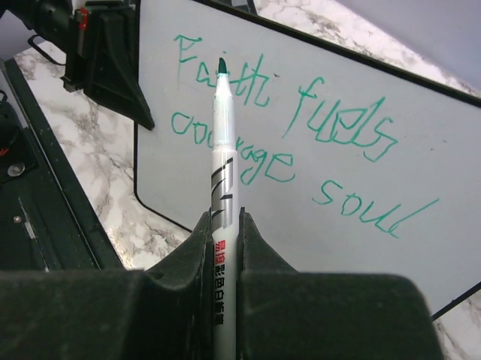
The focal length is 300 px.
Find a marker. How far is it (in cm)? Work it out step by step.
Location: (224, 210)
Endpoints: (211, 208), (239, 208)
Size in the image = 239 − 211 = 28 px
Real size ≈ 1.0 cm
Distance from the camera = focal length × real size ÷ size in the image = 300 × 1.0 ÷ 28 = 10.7 cm
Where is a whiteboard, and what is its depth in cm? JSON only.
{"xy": [359, 170], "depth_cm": 27.6}
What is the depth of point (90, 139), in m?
0.56
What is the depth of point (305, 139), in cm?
28.1
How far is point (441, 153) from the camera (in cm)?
23.8
